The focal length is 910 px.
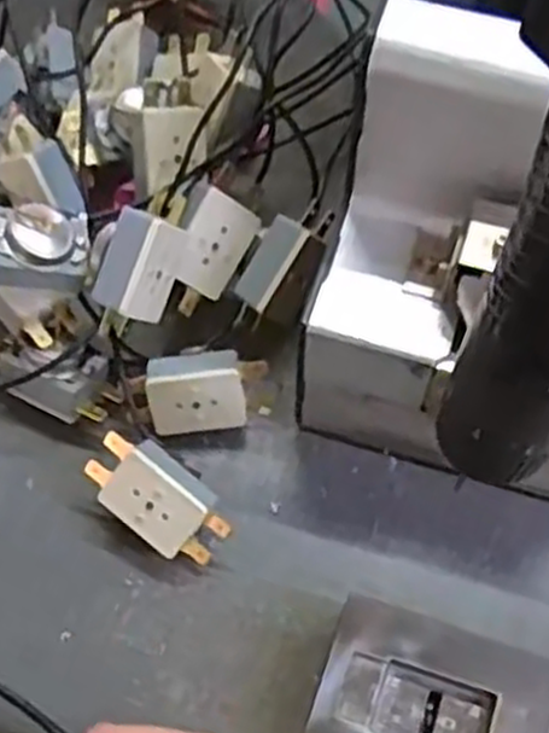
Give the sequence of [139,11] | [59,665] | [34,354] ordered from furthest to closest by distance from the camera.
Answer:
[139,11] > [34,354] > [59,665]

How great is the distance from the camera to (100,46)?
45.0cm

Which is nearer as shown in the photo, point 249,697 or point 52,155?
point 249,697

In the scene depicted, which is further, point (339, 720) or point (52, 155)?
point (52, 155)

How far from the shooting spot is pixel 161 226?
348mm

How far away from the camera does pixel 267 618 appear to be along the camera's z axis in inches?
13.53

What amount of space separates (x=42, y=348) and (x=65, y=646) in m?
0.120

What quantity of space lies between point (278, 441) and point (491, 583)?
4.14 inches

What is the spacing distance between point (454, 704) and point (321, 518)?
0.298 feet

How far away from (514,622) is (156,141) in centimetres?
23.9

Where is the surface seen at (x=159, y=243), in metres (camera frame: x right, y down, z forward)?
(-0.043, -0.046, 0.351)

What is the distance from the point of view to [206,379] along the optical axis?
0.362 metres

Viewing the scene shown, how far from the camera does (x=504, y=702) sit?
305mm

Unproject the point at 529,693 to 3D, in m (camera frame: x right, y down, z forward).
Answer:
(0.089, 0.114, 0.307)

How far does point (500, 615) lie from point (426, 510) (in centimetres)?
5.0

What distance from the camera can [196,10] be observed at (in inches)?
18.60

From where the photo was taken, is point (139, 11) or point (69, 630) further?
point (139, 11)

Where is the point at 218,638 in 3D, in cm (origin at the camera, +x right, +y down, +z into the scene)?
(-2.1, 10.5, 33.9)

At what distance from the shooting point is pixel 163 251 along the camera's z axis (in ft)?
1.169

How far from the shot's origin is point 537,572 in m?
0.356

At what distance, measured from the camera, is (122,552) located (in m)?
0.353

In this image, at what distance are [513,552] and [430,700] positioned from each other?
75 mm

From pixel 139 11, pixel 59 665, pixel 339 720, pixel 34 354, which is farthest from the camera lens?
pixel 139 11
